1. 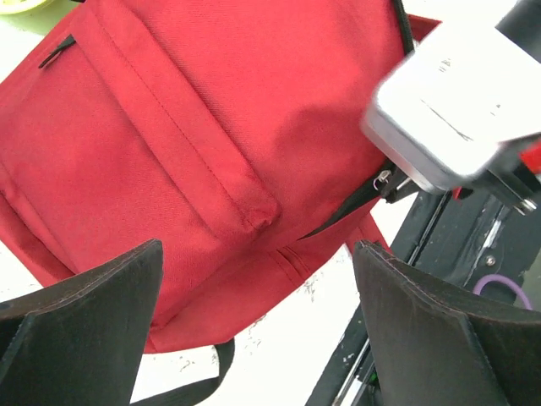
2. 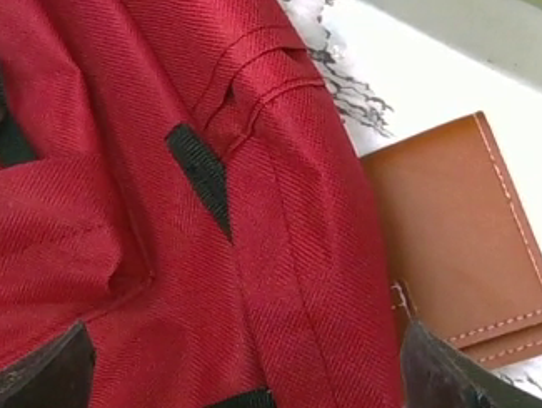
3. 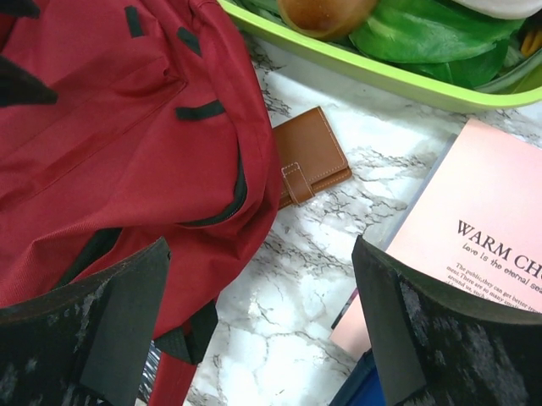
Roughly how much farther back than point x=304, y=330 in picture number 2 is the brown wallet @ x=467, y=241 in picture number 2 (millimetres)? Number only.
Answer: 36
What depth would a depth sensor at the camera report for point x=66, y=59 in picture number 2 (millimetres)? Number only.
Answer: 204
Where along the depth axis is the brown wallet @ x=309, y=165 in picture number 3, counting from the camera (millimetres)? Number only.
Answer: 320
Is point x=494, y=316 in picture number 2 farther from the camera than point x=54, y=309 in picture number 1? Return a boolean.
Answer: True
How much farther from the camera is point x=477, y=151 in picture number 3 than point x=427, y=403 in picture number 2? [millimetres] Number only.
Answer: 138
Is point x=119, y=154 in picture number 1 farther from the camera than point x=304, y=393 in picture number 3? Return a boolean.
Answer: False
